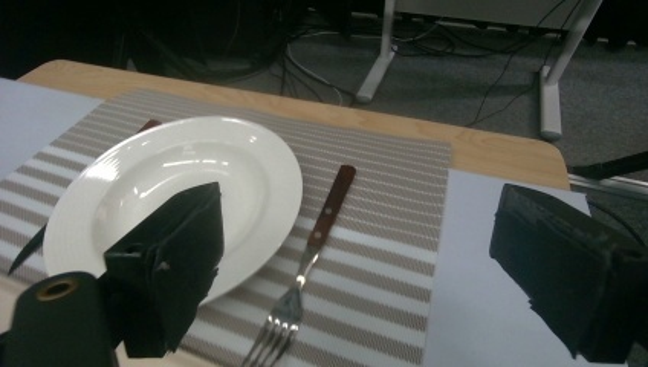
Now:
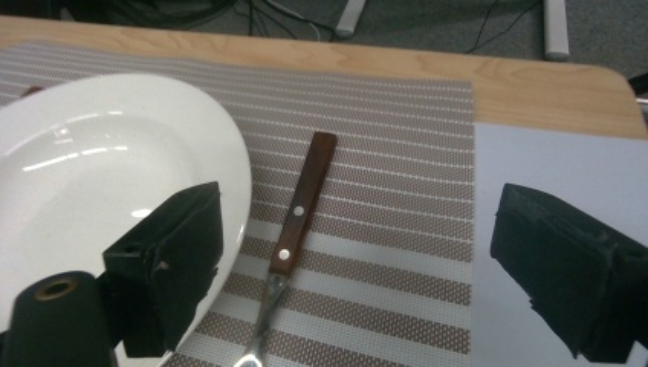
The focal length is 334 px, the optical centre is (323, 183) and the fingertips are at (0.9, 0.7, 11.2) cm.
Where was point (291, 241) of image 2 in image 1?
[322, 228]
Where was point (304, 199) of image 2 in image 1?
[332, 204]
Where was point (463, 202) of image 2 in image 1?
[436, 216]
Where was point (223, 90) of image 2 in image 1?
[279, 133]
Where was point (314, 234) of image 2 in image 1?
[336, 228]
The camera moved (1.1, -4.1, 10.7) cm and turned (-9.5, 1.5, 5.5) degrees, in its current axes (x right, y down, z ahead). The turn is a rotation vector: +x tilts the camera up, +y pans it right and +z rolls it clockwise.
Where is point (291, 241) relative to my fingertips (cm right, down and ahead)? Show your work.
Same point in image 1: (322, 228)
Lens distortion: small
With the camera's turn undone = (322, 228) rotated by (9.5, -1.5, -5.5) degrees = (315, 173)
Parallax in y = 173 - 241 = -68 px
Pixels from centre = 173 - 183 = -10 px
Depth = (focal length * move down - pixels from centre * move ahead) / parallax = (334 * (-4.1) - (-10) * 10.7) / (-68) = (-1369.4 - (-107)) / (-68) = -1262.4 / (-68) = 18.6 cm
Right of the camera = (x - centre x) * depth / focal length = (291 - 323) * 18.6 / 334 = -1.8 cm
Down from the camera = (y - centre y) * depth / focal length = (241 - 183) * 18.6 / 334 = 3.2 cm
Offset = (right, down, depth) - fingertips = (-1.8, 3.2, 18.6) - (0.9, 0.7, 11.2) = (-2.7, 2.5, 7.4) cm
Would closing now pinch that exact spot? no
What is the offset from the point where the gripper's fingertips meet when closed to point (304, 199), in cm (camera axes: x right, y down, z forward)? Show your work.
Same point in image 1: (332, 204)
Lens distortion: small
With the camera's turn undone = (332, 204) rotated by (9.5, -1.5, -5.5) degrees = (323, 148)
Parallax in y = 148 - 199 = -51 px
Pixels from centre = 148 - 183 = -35 px
Depth = (focal length * move down - pixels from centre * move ahead) / parallax = (334 * (-4.1) - (-35) * 10.7) / (-51) = (-1369.4 - (-374.5)) / (-51) = -994.9 / (-51) = 19.5 cm
Right of the camera = (x - centre x) * depth / focal length = (304 - 323) * 19.5 / 334 = -1.1 cm
Down from the camera = (y - centre y) * depth / focal length = (199 - 183) * 19.5 / 334 = 0.9 cm
Offset = (right, down, depth) - fingertips = (-1.1, 0.9, 19.5) - (0.9, 0.7, 11.2) = (-2.0, 0.2, 8.3) cm
Would closing now pinch that exact spot? no
